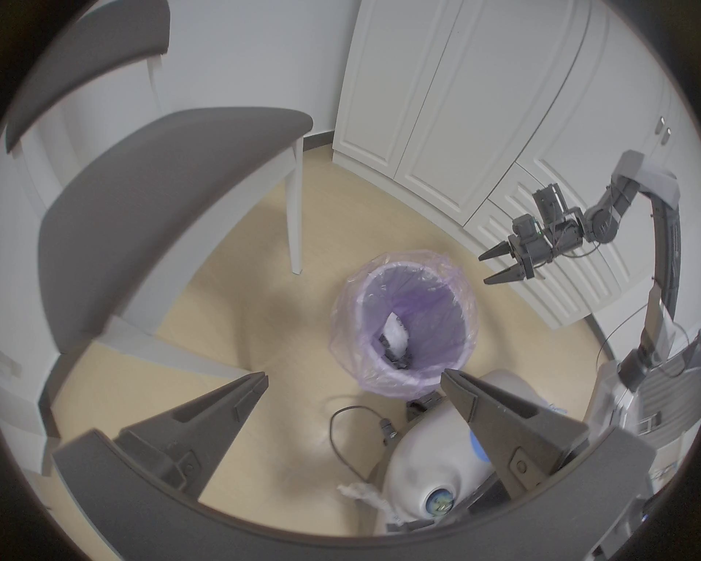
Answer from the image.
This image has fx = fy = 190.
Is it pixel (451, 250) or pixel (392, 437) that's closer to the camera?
Pixel (392, 437)
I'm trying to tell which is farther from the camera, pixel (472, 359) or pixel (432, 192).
Pixel (432, 192)
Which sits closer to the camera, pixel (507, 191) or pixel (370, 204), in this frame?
Pixel (507, 191)
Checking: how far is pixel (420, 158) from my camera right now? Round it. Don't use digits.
Sixty-nine centimetres
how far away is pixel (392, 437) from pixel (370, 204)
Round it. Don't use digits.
Eighty-five centimetres
